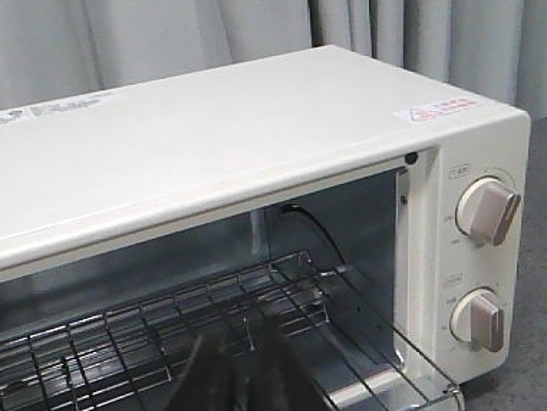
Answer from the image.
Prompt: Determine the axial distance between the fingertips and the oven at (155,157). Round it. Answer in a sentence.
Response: The remaining forward travel before the fingers are even with the oven at (155,157) is 25cm.

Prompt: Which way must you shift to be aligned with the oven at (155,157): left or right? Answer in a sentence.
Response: In the photo, the oven at (155,157) is found to the left of the gripper.

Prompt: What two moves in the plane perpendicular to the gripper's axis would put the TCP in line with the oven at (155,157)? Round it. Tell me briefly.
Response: You'd move 4cm to the left and 4cm down.

